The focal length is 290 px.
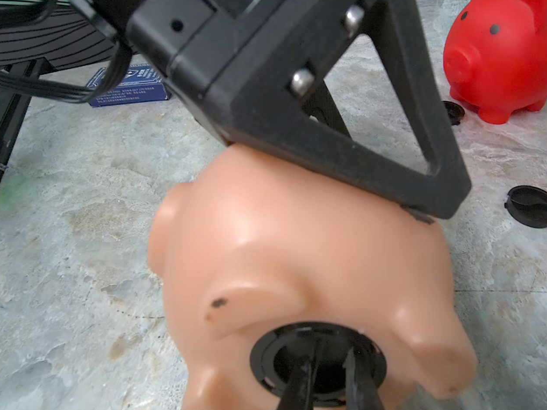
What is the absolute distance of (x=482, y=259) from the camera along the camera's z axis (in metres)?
0.176

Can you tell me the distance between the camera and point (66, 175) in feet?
0.991

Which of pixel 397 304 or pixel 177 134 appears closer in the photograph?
pixel 397 304

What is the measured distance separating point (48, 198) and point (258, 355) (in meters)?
0.270

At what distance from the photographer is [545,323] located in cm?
14.4

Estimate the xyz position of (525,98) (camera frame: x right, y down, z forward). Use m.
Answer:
(0.227, -0.090, 0.230)

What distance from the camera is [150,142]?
0.317m

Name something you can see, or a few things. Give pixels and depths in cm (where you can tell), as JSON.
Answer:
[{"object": "blue card", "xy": [128, 90]}, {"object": "black plug", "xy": [265, 364], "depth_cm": 9.0}]

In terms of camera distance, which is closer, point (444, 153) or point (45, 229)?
point (444, 153)

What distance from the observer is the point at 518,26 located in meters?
0.196

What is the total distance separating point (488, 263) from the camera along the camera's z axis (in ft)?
0.568

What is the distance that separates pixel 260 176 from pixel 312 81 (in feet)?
0.092

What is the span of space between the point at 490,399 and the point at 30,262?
0.986 ft

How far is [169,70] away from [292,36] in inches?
1.22

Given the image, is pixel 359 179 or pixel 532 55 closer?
pixel 359 179

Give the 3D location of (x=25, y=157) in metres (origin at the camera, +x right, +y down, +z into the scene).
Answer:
(-0.234, -0.043, 0.329)

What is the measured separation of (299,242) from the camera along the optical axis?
3.14 inches

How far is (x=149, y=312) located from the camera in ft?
0.639
